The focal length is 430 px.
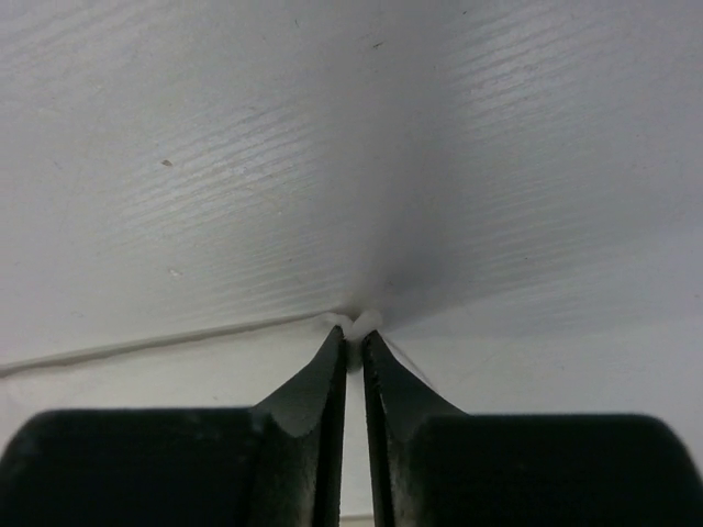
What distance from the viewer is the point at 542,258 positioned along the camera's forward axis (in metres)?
0.12

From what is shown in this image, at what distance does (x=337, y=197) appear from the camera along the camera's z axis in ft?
0.36

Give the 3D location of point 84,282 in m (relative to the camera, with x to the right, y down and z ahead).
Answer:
(-0.090, 0.004, 0.140)

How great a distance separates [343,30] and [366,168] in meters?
0.03

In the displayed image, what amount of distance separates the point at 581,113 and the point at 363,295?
0.254 feet

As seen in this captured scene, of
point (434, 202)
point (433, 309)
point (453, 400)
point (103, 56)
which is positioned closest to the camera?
point (103, 56)

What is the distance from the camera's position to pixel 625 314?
0.14 metres

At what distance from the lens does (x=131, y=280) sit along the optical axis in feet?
0.45

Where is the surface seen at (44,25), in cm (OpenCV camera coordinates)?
(-6.3, -4.9, 8.5)

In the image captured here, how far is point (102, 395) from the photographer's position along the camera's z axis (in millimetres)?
195

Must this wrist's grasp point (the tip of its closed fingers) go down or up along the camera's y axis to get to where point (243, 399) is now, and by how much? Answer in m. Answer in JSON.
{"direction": "down", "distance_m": 0.039}

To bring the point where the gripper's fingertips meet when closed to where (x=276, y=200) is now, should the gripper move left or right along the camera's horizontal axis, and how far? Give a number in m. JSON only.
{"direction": "left", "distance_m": 0.021}

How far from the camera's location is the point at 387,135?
0.323 ft

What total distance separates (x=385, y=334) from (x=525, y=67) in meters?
0.09

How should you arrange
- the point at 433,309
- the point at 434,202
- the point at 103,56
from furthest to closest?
the point at 433,309, the point at 434,202, the point at 103,56

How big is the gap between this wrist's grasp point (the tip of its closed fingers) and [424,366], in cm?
3.5

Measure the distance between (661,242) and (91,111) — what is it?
0.482 ft

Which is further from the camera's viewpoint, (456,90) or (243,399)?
(243,399)

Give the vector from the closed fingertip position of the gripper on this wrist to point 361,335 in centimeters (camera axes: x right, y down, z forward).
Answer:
(0.2, 0.3, -1.2)

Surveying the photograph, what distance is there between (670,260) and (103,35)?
5.90 inches

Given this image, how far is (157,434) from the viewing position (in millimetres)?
33

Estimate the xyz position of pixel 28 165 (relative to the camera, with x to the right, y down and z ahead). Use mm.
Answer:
(-85, -27, 109)

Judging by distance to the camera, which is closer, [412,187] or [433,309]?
[412,187]

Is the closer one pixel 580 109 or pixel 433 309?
pixel 580 109

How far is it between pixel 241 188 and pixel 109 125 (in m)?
0.03

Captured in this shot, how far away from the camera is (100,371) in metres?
0.18

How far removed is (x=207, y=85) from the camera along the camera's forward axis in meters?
0.09
